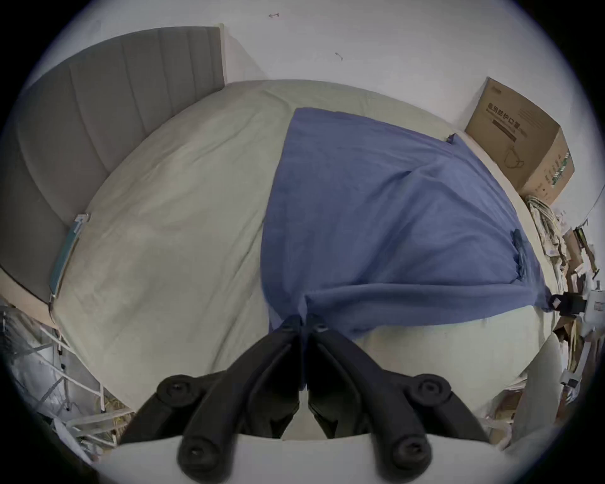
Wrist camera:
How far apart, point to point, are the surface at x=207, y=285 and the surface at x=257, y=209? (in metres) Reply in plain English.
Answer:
That's roughly 0.092 metres.
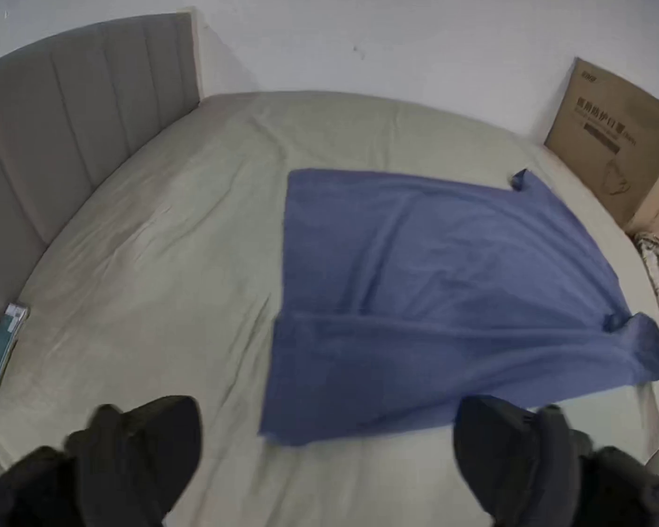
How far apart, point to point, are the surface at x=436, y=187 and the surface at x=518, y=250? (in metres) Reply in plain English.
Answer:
That's roughly 0.175 metres.
